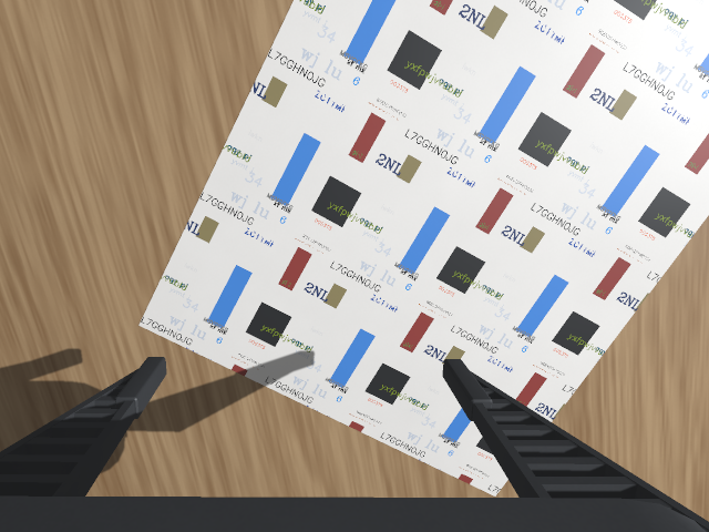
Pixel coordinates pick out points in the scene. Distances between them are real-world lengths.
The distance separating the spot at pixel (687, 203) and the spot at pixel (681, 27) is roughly 75 millimetres.
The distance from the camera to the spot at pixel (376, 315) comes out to 214 millimetres.
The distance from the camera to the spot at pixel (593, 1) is 190 millimetres.
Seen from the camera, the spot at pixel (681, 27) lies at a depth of 196 millimetres.
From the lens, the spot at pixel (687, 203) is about 216 millimetres away.
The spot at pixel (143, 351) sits 206 millimetres from the camera.
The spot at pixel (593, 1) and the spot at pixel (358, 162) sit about 115 millimetres from each other.
